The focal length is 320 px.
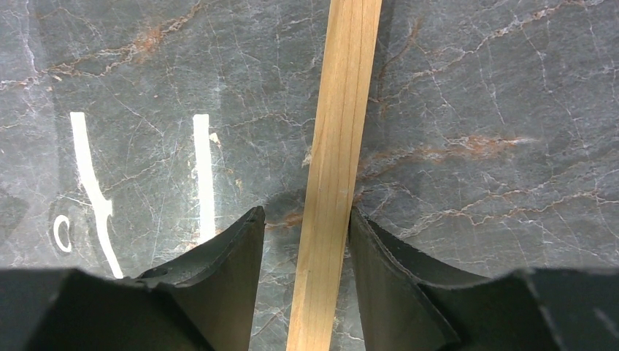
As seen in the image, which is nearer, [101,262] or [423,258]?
[423,258]

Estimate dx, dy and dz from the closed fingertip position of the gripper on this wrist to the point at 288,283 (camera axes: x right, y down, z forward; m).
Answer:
(-0.009, 0.037, 0.012)

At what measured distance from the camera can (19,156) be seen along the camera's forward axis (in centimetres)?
16.4

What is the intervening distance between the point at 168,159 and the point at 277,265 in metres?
0.08

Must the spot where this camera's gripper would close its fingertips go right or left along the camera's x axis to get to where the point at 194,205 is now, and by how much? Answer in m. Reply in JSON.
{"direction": "left", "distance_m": 0.056}

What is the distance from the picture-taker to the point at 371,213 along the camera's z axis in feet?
0.50

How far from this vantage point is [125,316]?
4.4 centimetres

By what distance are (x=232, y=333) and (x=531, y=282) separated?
0.08 metres

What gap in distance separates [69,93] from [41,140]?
0.03 m

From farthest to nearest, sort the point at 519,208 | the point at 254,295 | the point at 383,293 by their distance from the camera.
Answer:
the point at 519,208
the point at 254,295
the point at 383,293

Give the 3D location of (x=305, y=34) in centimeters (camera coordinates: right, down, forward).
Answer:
(-0.1, -6.5, 14.3)

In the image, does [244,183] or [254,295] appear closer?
[254,295]

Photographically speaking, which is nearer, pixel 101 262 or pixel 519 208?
pixel 519 208

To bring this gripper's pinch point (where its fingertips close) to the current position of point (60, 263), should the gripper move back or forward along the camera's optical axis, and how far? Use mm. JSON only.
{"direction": "forward", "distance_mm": 22}

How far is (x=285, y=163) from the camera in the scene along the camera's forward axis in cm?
15.3

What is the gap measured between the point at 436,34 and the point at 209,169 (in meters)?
0.12

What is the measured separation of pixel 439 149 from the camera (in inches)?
5.73

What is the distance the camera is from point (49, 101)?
158mm

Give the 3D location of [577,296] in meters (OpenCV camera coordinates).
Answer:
(0.028, 0.012, 0.032)

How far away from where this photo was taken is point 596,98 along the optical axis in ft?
0.45

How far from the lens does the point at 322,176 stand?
138 mm

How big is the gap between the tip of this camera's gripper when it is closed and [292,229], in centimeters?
1.4

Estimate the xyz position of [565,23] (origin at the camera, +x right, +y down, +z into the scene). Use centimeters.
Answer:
(11.0, -6.5, 13.4)

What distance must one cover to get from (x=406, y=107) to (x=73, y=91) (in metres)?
0.16

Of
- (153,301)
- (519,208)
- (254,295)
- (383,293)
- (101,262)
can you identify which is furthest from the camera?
(101,262)

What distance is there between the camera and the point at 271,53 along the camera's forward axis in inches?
5.74

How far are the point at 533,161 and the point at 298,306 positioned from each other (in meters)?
0.13
